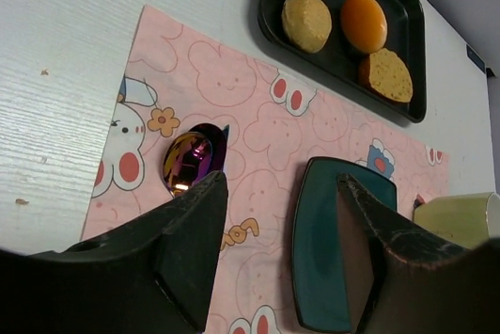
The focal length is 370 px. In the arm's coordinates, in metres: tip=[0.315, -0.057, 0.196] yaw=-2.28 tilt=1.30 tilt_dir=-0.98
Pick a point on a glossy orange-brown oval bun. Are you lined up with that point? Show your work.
Glossy orange-brown oval bun: at (362, 15)
Where the gripper would land if it went straight down: (116, 212)
Error right in the image ≈ 0.251 m
Error up in the image ≈ 0.269 m
Image right, in the arm's axes = (cos(yaw), sin(yaw)) = (cos(-2.28), sin(-2.28)) = (-0.651, -0.759)
Image up, in the arm's axes = (-sin(yaw), cos(yaw)) = (0.759, -0.651)
Move = error right * image right + error up * image up = 0.251 * (-0.651, -0.759) + 0.269 * (0.759, -0.651) = (0.041, -0.366) m
Target = tip + move = (0.315, -0.057) + (0.041, -0.366) = (0.356, -0.423) m
Length of the move = sqrt(0.041^2 + (-0.366)^2) = 0.368 m
Lined up (within 0.02 m)? 0.368 >= 0.02, so no
